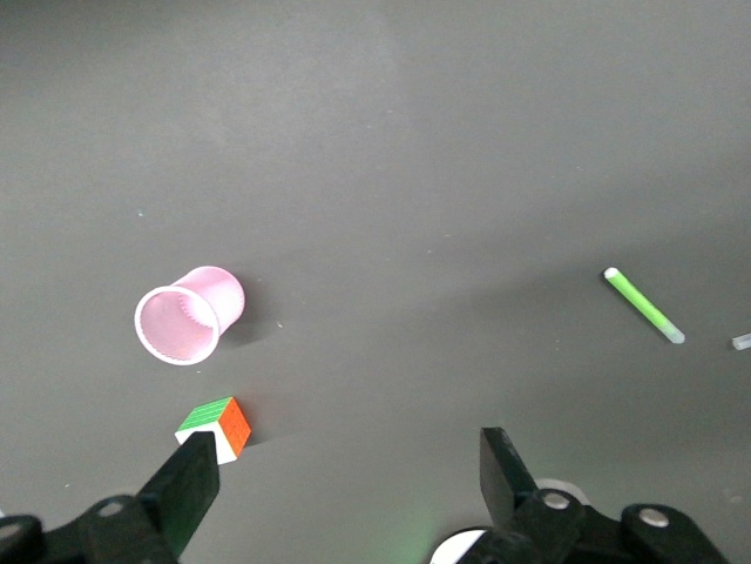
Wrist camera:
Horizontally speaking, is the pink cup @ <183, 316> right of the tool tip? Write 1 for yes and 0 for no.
0
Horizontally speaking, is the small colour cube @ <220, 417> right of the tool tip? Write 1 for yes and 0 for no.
0
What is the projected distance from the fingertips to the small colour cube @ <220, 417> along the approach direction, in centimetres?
38.2 cm along the approach axis.
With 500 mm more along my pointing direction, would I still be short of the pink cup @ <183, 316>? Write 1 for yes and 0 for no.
0
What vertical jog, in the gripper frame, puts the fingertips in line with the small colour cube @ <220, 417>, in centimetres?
It's 13.2 cm down.
